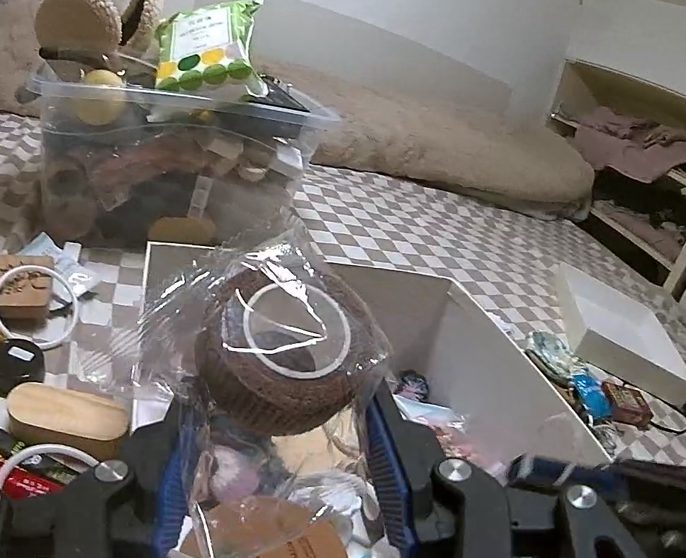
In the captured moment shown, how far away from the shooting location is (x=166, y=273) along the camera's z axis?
0.288 metres

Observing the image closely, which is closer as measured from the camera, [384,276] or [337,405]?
[337,405]

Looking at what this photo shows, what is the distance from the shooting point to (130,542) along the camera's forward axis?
59 millimetres

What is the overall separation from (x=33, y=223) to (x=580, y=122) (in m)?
1.791

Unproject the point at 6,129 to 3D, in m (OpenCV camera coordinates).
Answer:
(-0.628, -0.291, 0.608)

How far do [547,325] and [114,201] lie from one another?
67.5cm

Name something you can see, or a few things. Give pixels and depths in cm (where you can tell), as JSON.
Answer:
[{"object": "white box", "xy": [468, 330], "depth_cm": 36.4}, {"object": "white lid", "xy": [616, 330]}, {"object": "full clear plastic bin", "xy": [170, 160]}, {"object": "clear plastic bag", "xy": [276, 366]}]

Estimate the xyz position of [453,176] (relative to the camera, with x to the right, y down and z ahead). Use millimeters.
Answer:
(310, -279, 1153)

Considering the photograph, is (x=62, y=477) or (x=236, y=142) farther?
(x=236, y=142)

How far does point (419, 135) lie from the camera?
1.092 metres

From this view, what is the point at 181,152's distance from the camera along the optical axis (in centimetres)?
45.5

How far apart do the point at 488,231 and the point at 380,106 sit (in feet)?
1.396

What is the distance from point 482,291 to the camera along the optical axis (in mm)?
713

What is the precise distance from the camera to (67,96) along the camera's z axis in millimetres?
332

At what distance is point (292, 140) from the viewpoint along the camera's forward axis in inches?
20.90

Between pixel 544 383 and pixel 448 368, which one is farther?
pixel 448 368

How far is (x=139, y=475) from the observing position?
72 mm

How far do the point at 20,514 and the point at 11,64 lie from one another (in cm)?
101.5
